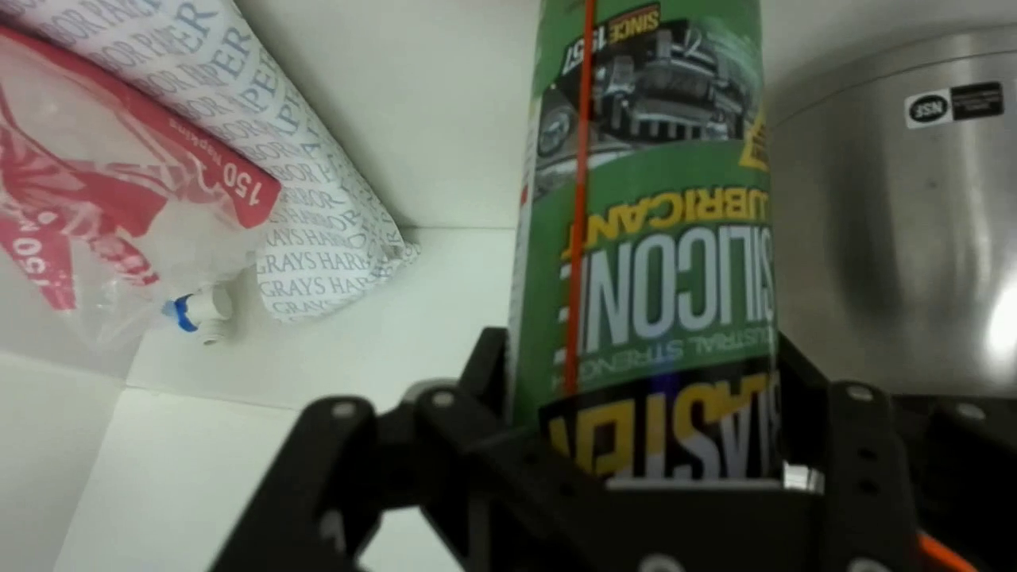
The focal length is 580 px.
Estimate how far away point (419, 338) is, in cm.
45.2
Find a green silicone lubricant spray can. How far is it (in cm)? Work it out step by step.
Position in the image: (667, 191)
Endpoints: (516, 243), (771, 243)
Span in the image = 771 - 516 = 255 px
True span: about 5.8 cm
Distance = focal length * true span / span in the image = 580 * 5.8 / 255 = 13.2 cm
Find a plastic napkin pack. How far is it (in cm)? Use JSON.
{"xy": [104, 183], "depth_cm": 22.6}
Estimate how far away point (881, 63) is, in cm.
21.5
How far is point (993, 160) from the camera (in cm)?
18.5
